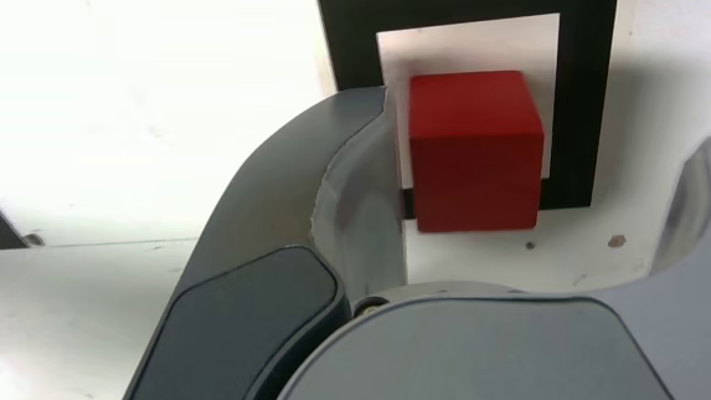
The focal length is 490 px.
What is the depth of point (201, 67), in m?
0.177
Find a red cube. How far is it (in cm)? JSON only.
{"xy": [477, 136], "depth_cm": 14.2}
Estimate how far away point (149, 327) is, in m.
0.271
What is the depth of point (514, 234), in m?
0.218
